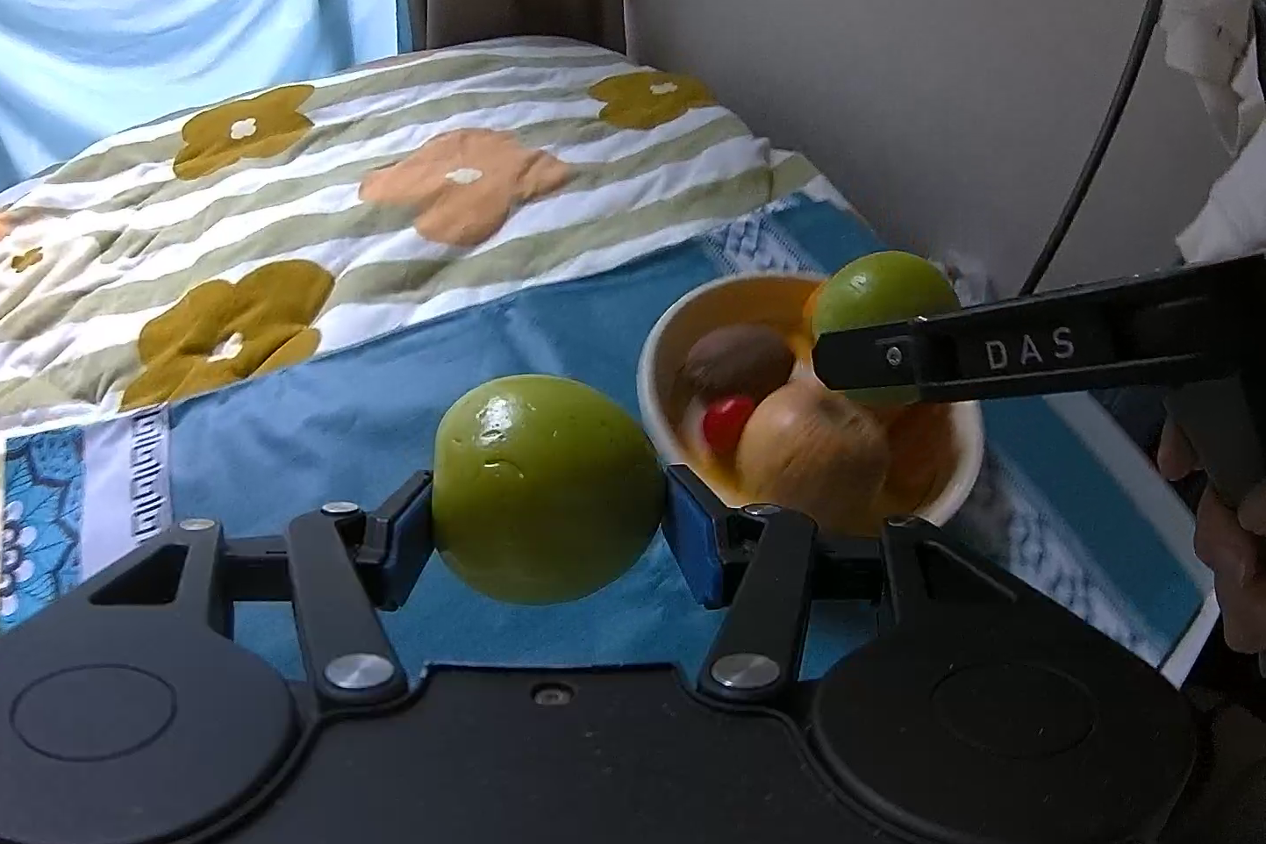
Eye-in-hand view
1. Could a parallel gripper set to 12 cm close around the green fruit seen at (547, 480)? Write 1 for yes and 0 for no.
1
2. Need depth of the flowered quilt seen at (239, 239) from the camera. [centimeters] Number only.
81.9
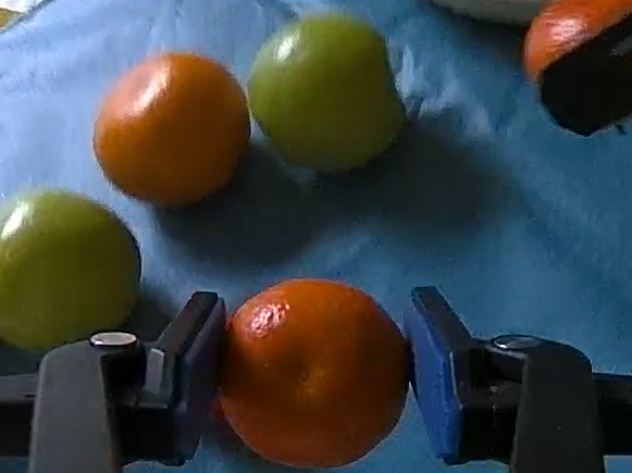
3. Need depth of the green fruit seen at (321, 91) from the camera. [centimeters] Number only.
26.4
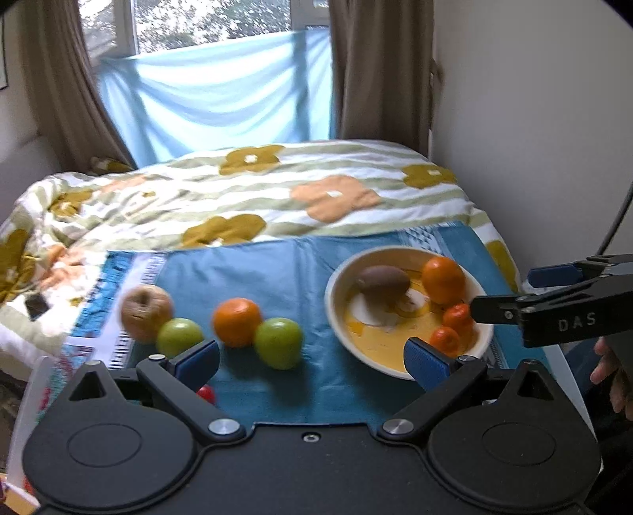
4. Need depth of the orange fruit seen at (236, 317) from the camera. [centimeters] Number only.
31.1
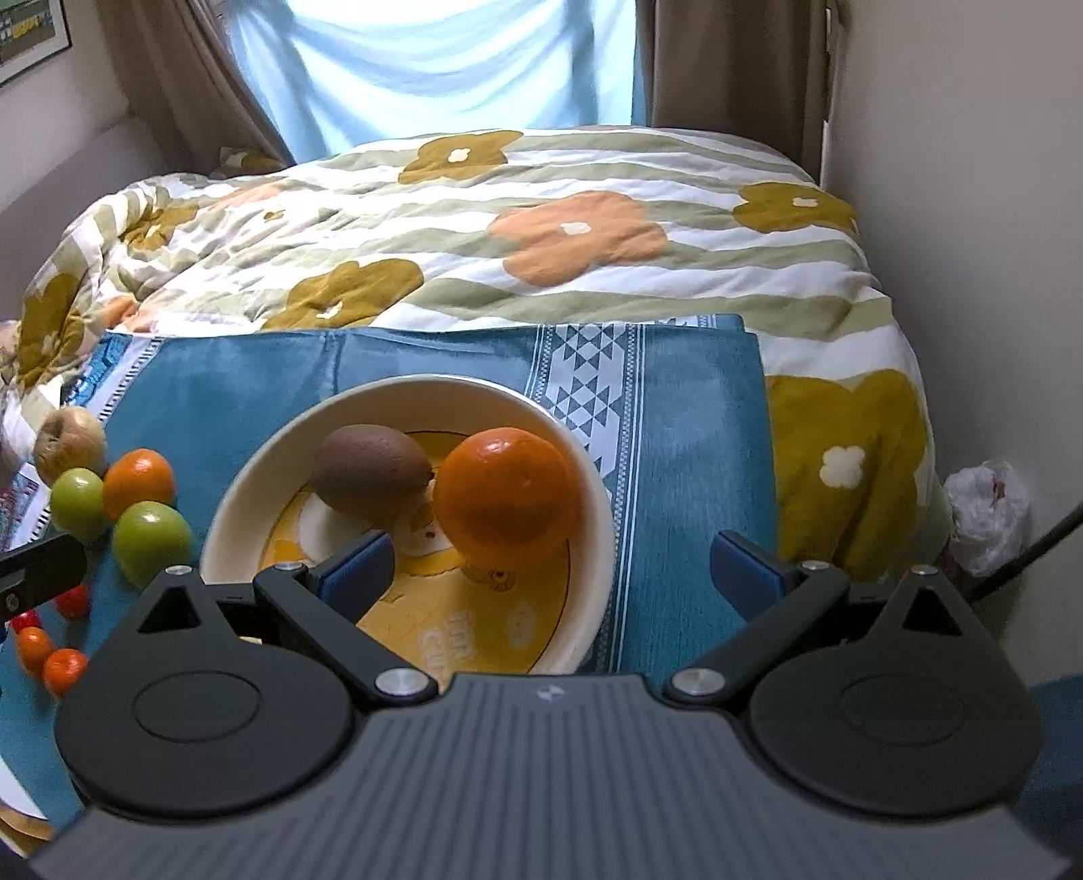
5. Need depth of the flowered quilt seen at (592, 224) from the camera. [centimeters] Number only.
78.9
